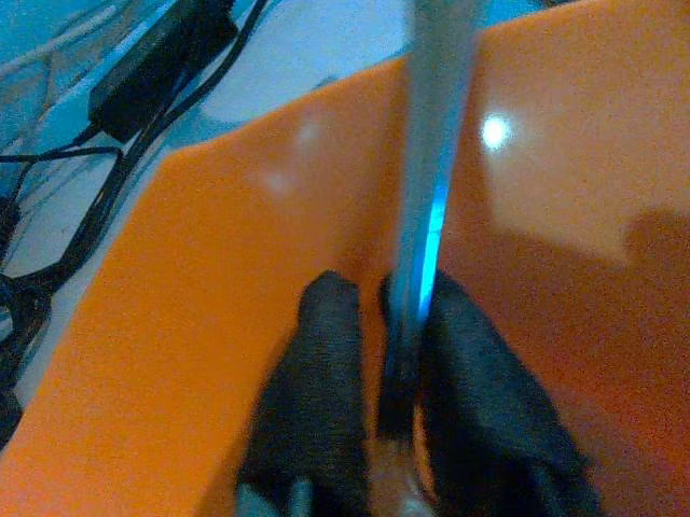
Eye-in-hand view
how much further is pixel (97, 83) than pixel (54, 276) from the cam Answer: Around 7cm
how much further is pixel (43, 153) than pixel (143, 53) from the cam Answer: Around 6cm
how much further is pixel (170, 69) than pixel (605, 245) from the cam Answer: Around 22cm
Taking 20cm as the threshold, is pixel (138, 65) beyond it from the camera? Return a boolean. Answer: True
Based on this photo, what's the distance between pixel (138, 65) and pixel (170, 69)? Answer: Around 2cm
